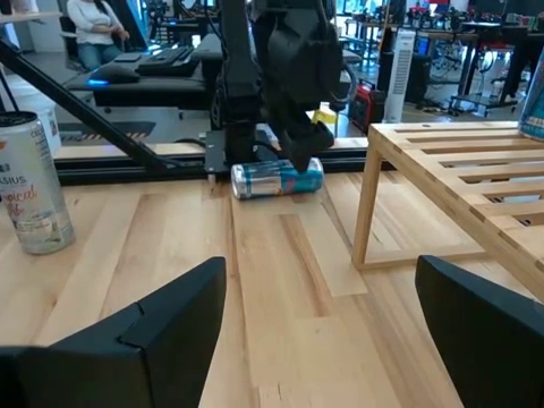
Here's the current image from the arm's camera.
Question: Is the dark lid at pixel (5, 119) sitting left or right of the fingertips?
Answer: left

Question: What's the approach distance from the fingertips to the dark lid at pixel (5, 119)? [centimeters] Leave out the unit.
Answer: 28.5

